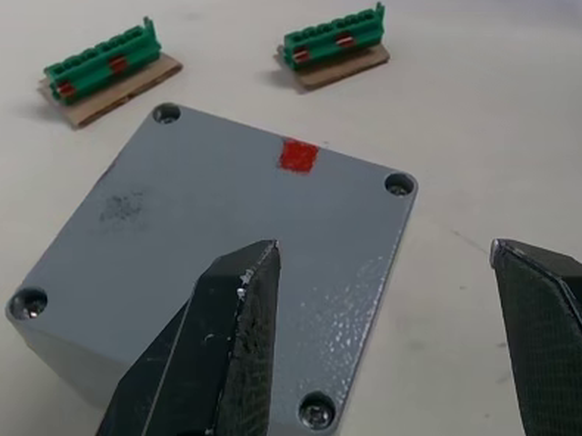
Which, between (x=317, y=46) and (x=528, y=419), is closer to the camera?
(x=528, y=419)

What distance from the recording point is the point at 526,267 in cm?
8.1

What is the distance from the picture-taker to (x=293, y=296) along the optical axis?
5.14 inches

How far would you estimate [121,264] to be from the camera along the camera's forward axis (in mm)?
134

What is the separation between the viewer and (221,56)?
0.852ft

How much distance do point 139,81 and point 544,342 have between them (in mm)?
206

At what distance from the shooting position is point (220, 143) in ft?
0.514

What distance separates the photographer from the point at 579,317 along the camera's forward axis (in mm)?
66

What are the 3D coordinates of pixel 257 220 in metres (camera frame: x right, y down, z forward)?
(-0.008, 0.000, 0.142)

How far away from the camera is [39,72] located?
0.831 ft

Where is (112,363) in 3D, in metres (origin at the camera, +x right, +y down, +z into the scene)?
(-0.037, 0.030, 0.124)

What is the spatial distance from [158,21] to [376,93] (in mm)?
108

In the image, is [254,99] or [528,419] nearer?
[528,419]

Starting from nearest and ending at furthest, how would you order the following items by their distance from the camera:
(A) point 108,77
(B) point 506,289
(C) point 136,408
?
(C) point 136,408 → (B) point 506,289 → (A) point 108,77

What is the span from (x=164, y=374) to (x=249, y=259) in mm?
24

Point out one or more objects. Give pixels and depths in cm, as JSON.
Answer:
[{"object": "lid", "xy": [201, 226], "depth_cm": 14.1}]

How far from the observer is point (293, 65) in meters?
0.244

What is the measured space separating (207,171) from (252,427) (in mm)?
88
